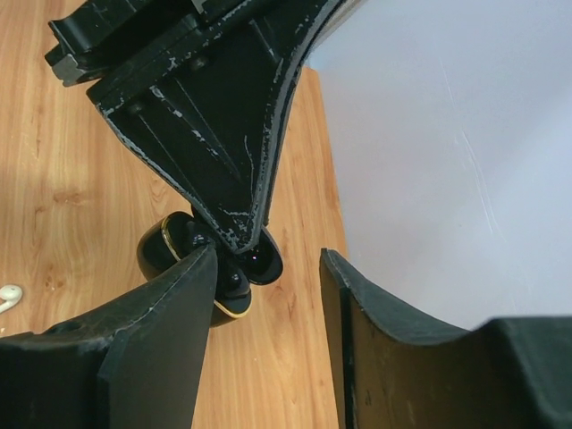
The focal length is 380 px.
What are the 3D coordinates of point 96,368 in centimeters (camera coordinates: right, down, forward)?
(-2.8, 2.3, 5.6)

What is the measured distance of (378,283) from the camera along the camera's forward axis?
0.597 meters

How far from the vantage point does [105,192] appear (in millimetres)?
430

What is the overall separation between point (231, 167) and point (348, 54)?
62.9 centimetres

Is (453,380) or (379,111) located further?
(379,111)

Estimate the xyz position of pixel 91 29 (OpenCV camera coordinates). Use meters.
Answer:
(-0.056, -0.054, 0.109)

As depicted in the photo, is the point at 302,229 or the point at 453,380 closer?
the point at 453,380

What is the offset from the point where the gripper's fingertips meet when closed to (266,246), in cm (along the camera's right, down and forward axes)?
(-0.2, -0.3, 2.1)

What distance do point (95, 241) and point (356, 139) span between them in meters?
0.441

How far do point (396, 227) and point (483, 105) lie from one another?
8.00 inches

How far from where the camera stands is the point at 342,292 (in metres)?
0.101

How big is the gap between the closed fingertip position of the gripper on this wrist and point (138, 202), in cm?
34.6

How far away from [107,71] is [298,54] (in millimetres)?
62

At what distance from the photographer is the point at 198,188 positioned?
153 millimetres

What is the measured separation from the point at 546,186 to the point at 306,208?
1.063 feet

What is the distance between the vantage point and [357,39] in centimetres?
68.0

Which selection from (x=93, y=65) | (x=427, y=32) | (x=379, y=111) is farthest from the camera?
(x=379, y=111)

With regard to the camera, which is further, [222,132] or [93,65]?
[222,132]

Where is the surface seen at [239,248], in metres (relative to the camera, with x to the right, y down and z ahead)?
(-0.020, 0.015, 0.165)

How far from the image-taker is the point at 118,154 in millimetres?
453

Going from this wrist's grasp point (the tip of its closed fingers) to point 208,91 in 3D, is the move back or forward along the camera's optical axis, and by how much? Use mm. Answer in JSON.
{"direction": "back", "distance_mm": 19}

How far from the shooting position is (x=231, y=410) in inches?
17.41

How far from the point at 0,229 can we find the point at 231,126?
1.107 feet

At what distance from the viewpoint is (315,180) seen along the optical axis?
2.149ft

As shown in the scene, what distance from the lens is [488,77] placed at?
49.2 cm

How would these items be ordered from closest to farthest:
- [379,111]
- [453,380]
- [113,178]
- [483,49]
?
[453,380] < [113,178] < [483,49] < [379,111]

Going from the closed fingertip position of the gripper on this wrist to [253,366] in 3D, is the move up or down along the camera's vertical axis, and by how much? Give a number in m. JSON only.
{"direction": "down", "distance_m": 0.172}
